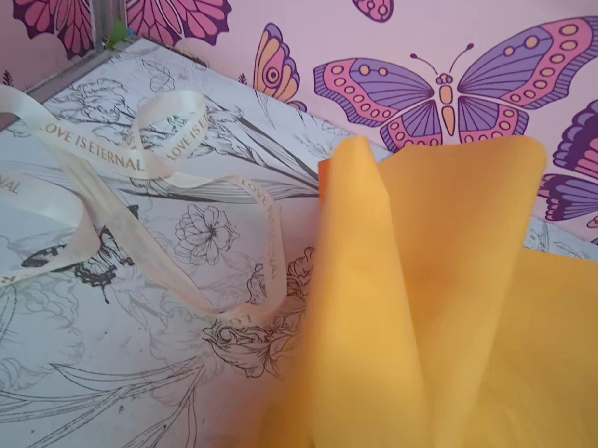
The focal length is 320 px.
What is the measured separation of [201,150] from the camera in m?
0.353

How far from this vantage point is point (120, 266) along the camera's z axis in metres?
0.245

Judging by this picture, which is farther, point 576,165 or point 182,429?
point 576,165

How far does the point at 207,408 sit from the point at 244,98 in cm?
36.2

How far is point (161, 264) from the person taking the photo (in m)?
0.256

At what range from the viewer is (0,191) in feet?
0.809

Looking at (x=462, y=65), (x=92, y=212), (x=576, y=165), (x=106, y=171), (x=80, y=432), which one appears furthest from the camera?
(x=576, y=165)

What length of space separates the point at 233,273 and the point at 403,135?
352 mm

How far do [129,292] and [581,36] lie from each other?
533 millimetres

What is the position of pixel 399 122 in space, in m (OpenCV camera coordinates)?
(0.145, -0.139, 0.492)

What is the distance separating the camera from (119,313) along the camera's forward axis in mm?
223

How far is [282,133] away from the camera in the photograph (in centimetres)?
42.3

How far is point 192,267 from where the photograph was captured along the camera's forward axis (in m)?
0.264

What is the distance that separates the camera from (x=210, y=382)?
0.707ft

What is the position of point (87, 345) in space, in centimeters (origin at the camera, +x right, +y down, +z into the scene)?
(-14.0, 7.5, 20.4)

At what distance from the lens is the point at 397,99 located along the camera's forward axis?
1.550 ft

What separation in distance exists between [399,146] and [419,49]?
127mm

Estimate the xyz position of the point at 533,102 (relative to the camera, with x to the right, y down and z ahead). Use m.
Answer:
(0.303, -0.146, 0.444)

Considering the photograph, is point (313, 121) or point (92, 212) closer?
point (92, 212)

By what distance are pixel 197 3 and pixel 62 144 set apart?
0.272m

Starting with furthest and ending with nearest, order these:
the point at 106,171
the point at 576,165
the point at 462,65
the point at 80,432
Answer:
the point at 576,165 → the point at 462,65 → the point at 106,171 → the point at 80,432

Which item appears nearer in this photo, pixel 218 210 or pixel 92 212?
pixel 92 212
